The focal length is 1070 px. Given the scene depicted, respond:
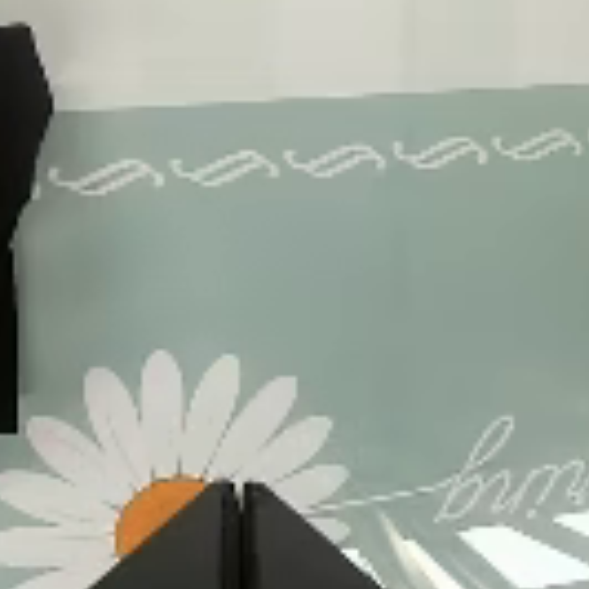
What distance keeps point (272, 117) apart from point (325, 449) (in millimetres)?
110

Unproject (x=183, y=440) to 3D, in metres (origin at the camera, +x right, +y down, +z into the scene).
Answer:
(-0.035, 0.046, 0.333)

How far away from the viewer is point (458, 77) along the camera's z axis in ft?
1.112

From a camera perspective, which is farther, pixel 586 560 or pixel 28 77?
pixel 586 560

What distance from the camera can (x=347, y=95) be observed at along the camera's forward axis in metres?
0.328

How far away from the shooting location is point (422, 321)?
1.161 feet

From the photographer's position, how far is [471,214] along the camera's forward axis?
0.351 metres

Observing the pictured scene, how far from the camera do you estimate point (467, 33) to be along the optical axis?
1.105 ft

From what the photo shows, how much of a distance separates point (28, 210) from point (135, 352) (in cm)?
5.3

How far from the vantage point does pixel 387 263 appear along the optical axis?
0.344 metres

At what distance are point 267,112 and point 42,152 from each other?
68 mm

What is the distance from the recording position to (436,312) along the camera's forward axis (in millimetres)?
355

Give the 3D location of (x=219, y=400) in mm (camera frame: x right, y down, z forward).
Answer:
(-24, 34, 334)

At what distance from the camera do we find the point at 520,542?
388 mm

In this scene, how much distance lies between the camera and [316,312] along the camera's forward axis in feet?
1.113

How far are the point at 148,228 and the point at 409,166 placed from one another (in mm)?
86

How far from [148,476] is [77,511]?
0.024m

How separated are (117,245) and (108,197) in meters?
0.015

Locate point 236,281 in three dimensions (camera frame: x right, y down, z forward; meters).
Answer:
(-0.018, -0.004, 0.328)
